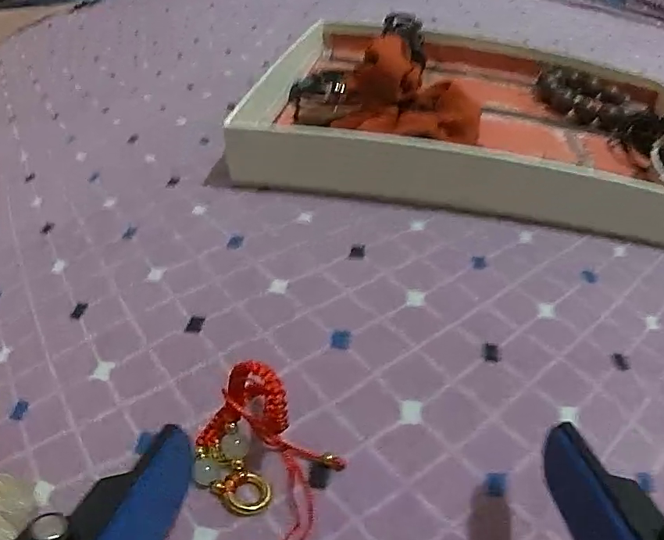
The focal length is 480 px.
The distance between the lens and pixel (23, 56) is 53.2 cm.
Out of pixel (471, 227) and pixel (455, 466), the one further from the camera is pixel (471, 227).
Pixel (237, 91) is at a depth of 35.8 cm.
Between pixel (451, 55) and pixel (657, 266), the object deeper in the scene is pixel (451, 55).
